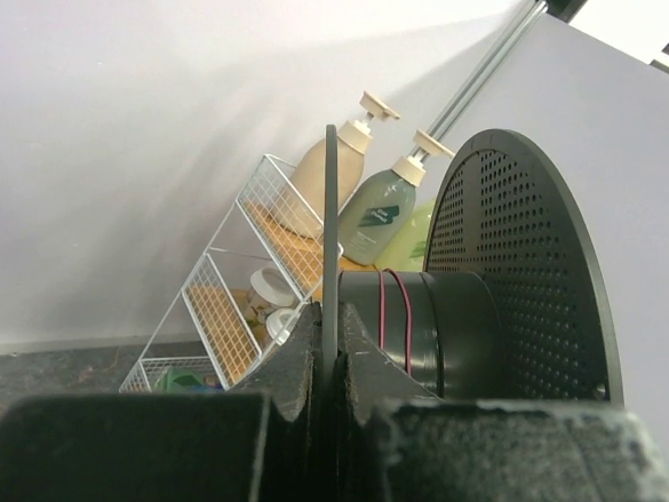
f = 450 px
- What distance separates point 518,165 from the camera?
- 15.5 centimeters
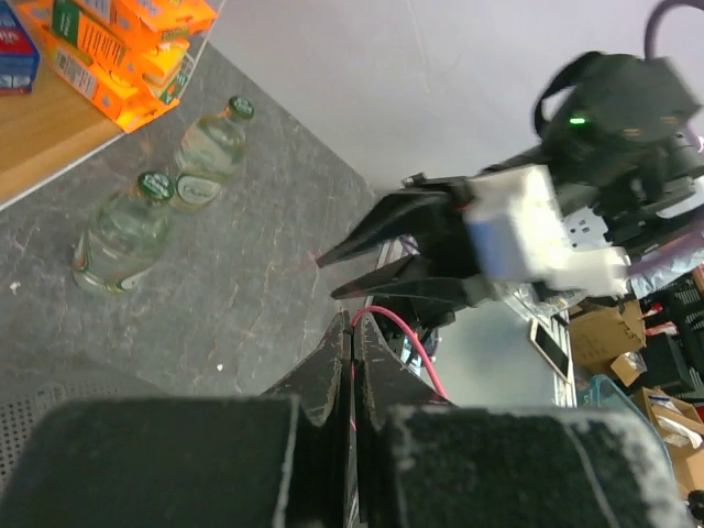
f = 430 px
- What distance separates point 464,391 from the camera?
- 72.8 centimeters
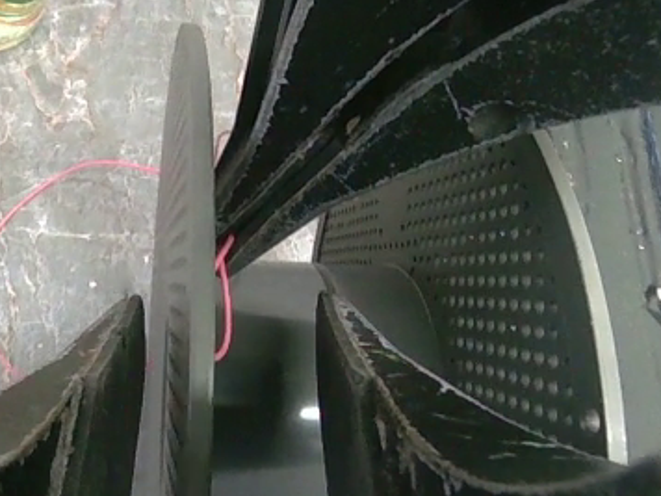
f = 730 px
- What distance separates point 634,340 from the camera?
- 36.3 centimeters
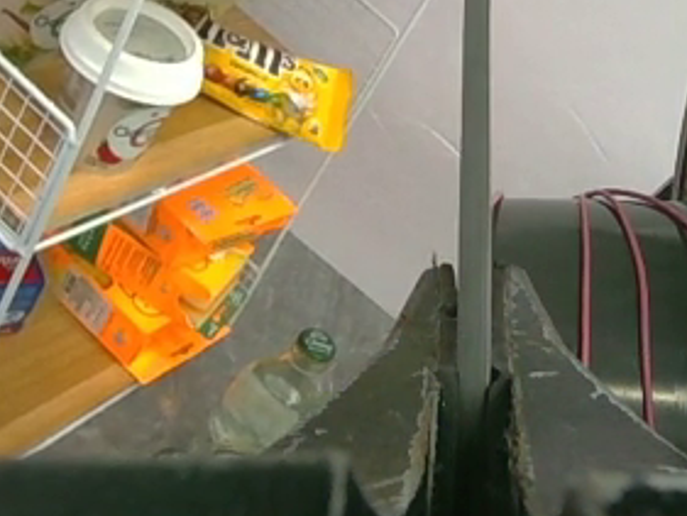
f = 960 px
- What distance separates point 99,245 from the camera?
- 75.1 centimeters
